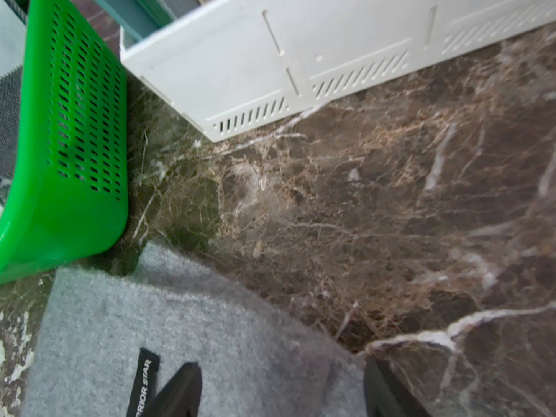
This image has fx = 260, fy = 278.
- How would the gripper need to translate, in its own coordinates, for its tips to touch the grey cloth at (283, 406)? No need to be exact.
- Right: 0 centimetres, down: 5 centimetres and forward: 2 centimetres.
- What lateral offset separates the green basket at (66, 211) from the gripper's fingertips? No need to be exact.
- Left: 15 centimetres.
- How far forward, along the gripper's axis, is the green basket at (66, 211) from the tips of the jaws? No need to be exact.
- About 10 centimetres.
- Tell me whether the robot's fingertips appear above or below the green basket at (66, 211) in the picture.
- Below.
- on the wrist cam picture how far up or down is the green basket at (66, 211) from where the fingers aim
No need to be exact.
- Up: 2 centimetres.
